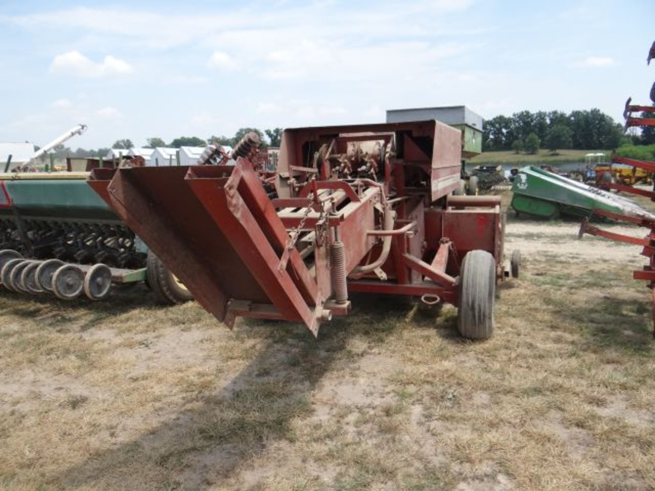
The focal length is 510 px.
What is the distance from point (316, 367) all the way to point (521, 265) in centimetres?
489

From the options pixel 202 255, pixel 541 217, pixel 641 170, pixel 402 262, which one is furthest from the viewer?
pixel 641 170

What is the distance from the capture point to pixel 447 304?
5.67 metres

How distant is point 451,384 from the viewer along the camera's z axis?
12.4 feet

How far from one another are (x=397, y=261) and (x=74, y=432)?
294 centimetres

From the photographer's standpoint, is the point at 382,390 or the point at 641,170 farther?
the point at 641,170

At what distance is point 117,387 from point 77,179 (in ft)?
10.4

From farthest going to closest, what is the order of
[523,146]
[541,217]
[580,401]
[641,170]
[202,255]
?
[523,146]
[641,170]
[541,217]
[580,401]
[202,255]

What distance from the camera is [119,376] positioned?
415 centimetres

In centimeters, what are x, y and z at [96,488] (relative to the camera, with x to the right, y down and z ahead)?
(-125, 132, 275)

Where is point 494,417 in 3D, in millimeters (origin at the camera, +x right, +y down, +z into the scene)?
(1094, 1126, 3311)

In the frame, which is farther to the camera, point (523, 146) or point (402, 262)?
point (523, 146)

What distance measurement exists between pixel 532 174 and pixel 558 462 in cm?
1124

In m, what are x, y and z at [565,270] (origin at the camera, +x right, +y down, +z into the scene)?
(3.51, 0.38, 7.46)

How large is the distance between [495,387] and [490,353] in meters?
0.64

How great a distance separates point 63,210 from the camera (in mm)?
6309

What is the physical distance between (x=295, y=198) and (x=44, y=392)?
253cm

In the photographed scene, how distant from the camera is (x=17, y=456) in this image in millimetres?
3088

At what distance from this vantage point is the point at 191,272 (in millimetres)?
2861

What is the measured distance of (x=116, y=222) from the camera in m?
6.12

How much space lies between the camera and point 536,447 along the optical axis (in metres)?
2.98

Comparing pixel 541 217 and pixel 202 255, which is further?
pixel 541 217

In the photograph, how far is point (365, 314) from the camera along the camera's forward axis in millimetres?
5406
